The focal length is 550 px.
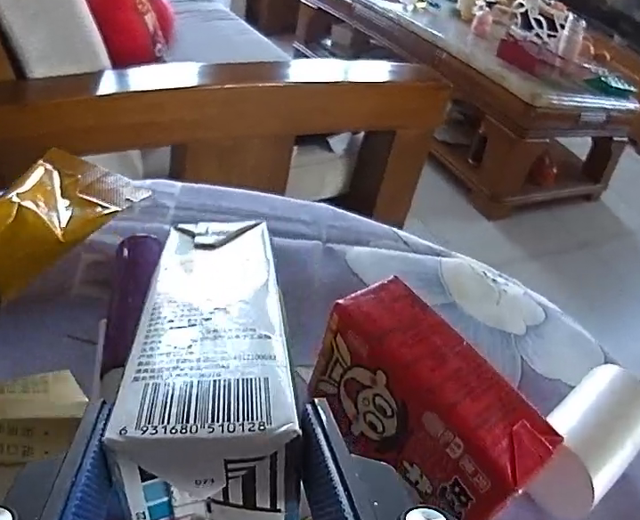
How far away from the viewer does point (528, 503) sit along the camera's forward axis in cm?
20.3

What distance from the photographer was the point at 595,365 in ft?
0.894

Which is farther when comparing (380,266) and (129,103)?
(129,103)

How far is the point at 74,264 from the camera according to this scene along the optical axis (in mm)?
235

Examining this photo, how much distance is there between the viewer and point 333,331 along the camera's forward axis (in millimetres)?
189

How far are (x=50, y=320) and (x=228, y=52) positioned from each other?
1420mm

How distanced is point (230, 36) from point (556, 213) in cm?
129.1

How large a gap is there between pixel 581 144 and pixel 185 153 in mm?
1952

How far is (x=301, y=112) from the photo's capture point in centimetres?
89.2

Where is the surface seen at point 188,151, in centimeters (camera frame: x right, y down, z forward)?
(-20.2, -17.1, 83.7)

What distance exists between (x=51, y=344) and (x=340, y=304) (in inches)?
4.76

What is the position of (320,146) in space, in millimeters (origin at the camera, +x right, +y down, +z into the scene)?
(4, -216, 1045)

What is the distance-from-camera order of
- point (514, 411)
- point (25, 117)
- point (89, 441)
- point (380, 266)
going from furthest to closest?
point (25, 117), point (380, 266), point (514, 411), point (89, 441)

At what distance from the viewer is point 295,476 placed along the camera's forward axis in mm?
104

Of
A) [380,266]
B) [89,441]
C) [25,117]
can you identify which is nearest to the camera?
[89,441]

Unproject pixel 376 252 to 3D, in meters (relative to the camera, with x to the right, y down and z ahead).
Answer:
(0.030, -0.004, 0.296)

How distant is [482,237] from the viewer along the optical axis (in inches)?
65.90

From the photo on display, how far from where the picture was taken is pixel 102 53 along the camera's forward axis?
782 mm

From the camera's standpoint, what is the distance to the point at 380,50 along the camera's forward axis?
211.5cm

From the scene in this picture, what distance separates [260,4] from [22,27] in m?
2.213

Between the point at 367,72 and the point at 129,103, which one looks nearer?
the point at 129,103

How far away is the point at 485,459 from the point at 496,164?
5.492ft

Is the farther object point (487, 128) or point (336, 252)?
point (487, 128)
